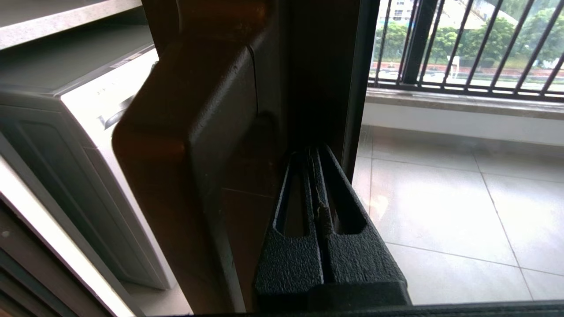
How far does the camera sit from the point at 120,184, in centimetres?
67.2 cm
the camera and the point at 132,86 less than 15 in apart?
No
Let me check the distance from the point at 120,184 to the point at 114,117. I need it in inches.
6.3 in
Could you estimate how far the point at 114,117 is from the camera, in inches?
24.4 in
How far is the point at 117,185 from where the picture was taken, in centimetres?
66.8 cm
